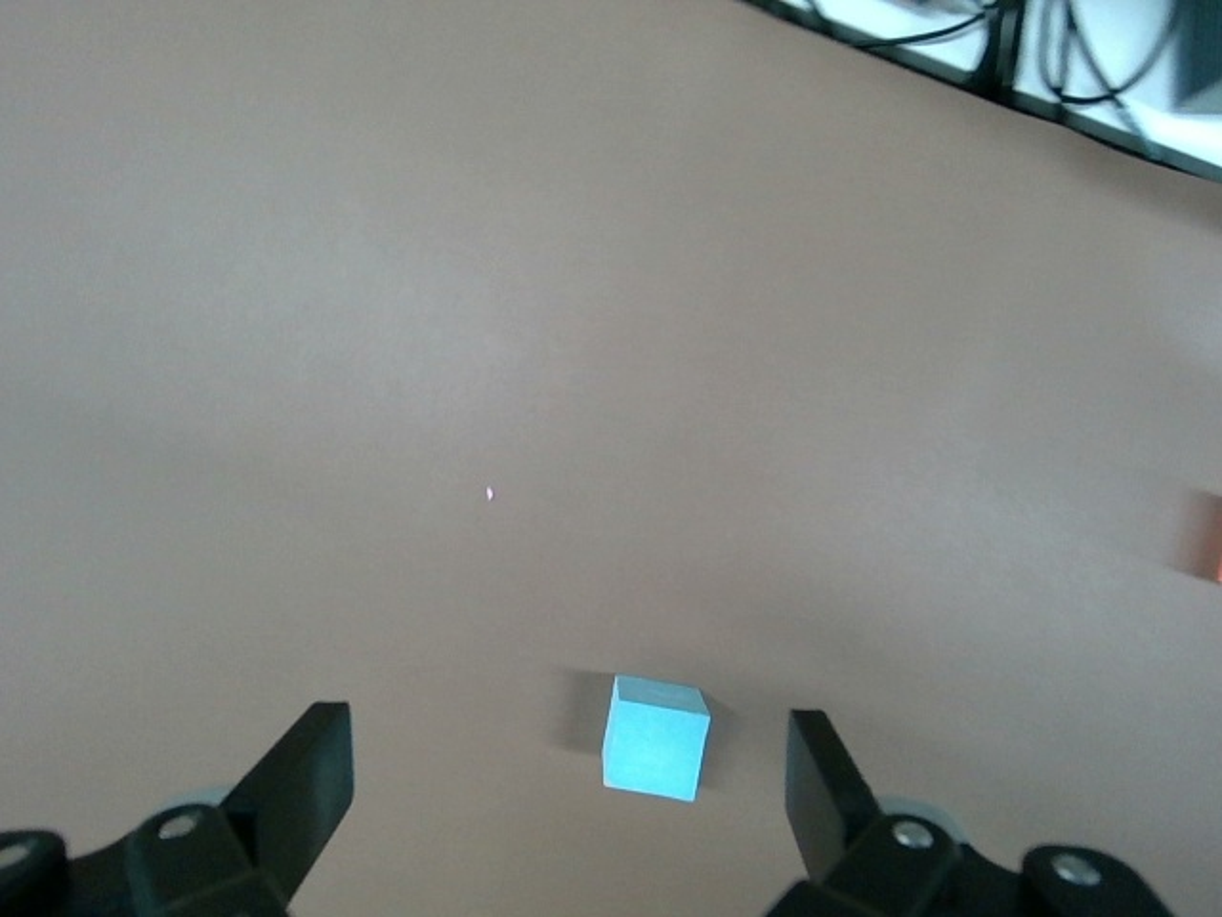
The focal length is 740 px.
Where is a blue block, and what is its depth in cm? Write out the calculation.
Position in the image: (655, 736)
Edges: (608, 729), (703, 746)
Size in the image = √((703 - 608)² + (746 - 729)²) = 97 px
Physical size ≈ 6.4 cm
Depth = focal length × physical size / size in the image = 740 × 6.4 / 97 = 48.8 cm
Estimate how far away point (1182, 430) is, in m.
0.542
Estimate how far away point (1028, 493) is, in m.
0.542
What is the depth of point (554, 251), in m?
0.531
